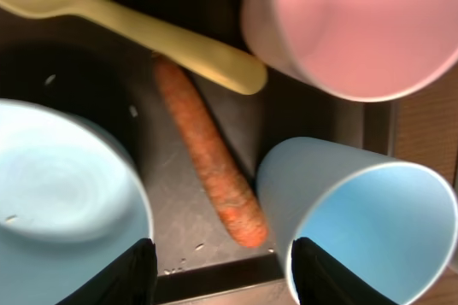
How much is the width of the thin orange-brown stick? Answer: 20 millimeters
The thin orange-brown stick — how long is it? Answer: 126 millimeters
